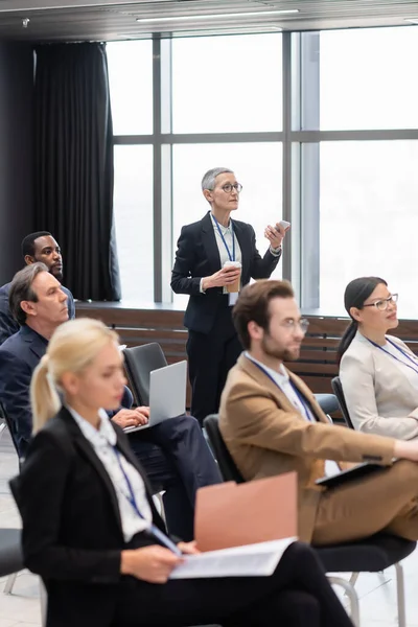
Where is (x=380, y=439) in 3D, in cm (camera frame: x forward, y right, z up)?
(436, 46, -34)

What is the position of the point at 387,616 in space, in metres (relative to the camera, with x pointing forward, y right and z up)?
(5.83, 0.64, -1.09)

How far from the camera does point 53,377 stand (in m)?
3.57

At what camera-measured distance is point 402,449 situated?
4335 mm

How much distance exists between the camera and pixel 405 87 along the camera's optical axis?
12.3 meters

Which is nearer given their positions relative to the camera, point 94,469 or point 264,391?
point 94,469

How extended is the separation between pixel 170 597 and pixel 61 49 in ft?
33.9

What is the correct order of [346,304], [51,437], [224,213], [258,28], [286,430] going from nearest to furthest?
[51,437] → [286,430] → [346,304] → [224,213] → [258,28]

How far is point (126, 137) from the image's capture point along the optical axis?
530 inches

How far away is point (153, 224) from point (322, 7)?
335 cm

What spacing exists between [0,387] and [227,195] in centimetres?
316

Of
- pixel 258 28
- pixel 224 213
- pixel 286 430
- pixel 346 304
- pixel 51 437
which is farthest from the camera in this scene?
pixel 258 28

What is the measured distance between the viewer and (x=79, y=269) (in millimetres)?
13448

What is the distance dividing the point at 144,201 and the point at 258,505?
1015cm

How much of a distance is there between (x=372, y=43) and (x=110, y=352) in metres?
9.12

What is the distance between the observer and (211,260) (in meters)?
8.65

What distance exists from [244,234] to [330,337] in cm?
298

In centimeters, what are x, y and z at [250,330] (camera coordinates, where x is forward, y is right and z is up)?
(449, 11, -5)

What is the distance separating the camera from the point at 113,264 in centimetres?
1344

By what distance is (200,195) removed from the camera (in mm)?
13402

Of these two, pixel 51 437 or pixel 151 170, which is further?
pixel 151 170

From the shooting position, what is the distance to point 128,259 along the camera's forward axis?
44.9 feet

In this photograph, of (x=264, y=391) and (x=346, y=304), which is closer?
(x=264, y=391)
